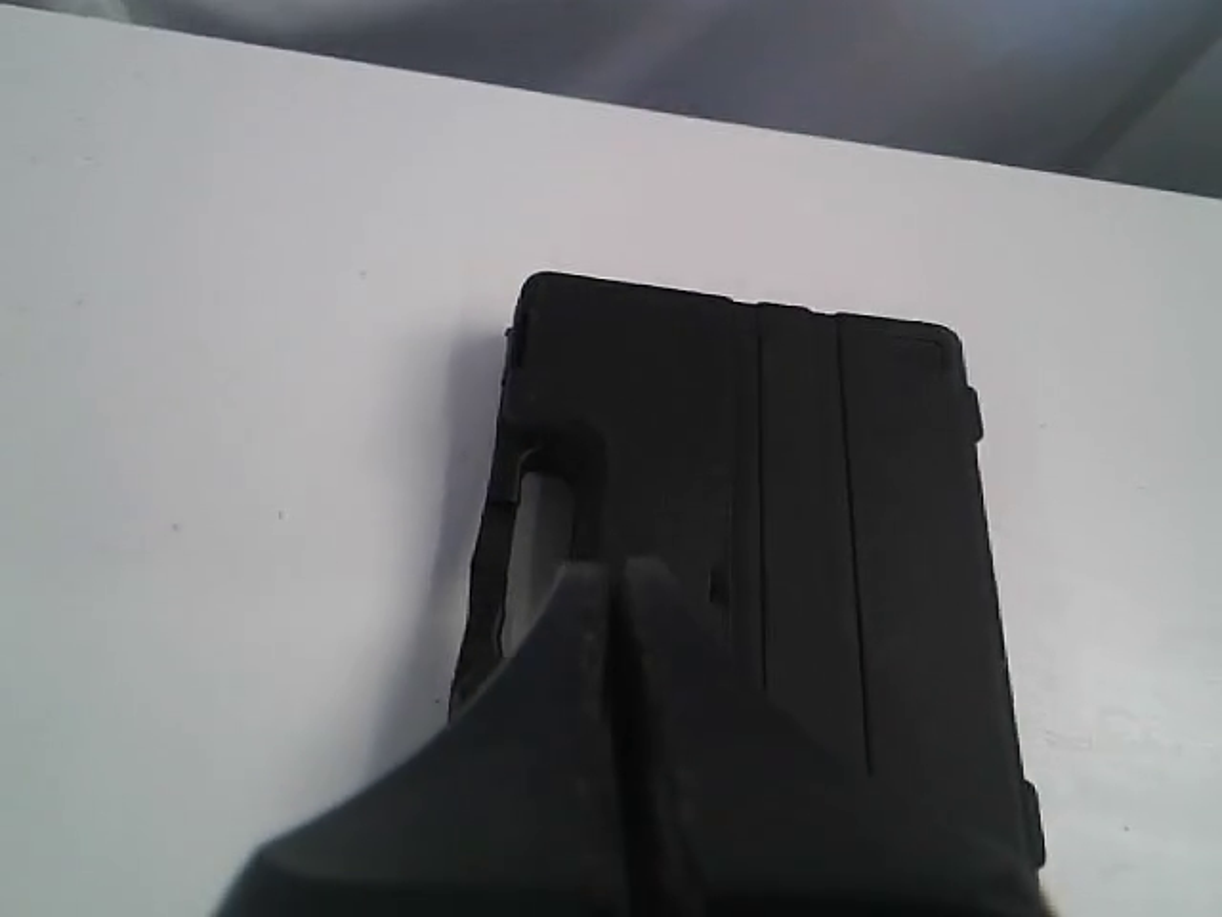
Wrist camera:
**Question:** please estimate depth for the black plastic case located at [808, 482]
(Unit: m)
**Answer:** 0.405

